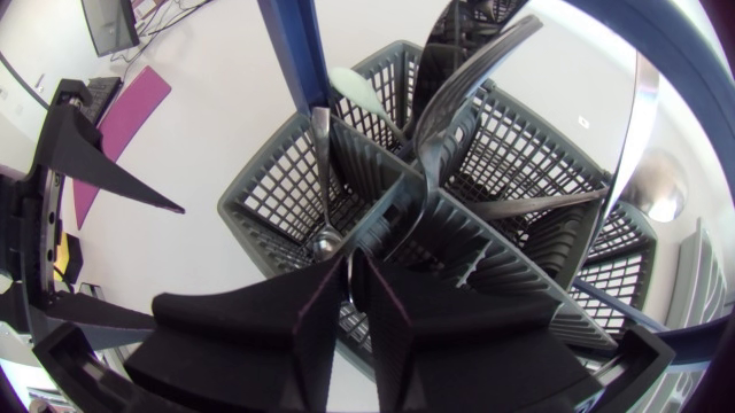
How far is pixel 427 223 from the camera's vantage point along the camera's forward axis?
0.13 m

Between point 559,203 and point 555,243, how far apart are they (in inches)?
0.92

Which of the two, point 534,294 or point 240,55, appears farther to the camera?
point 240,55

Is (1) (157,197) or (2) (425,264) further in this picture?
(2) (425,264)

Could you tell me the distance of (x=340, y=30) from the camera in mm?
340

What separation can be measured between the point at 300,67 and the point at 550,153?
139 mm

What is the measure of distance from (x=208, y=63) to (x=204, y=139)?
18.6cm

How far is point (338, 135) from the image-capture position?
136 millimetres

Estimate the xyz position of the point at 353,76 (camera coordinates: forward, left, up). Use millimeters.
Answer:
(126, 2, 61)

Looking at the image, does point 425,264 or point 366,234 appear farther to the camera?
point 425,264

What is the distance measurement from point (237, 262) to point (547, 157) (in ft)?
0.87

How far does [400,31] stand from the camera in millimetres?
323

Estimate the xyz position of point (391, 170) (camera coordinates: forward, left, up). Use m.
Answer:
(0.125, -0.016, 0.011)

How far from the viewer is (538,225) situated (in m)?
0.15

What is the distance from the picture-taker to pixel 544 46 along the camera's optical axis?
0.959 ft

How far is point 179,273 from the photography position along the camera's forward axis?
0.23 metres

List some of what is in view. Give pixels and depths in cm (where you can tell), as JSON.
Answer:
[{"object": "fork", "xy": [471, 85]}, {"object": "blue handle", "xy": [296, 47], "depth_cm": 8.5}]

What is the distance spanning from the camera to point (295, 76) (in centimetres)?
9.8
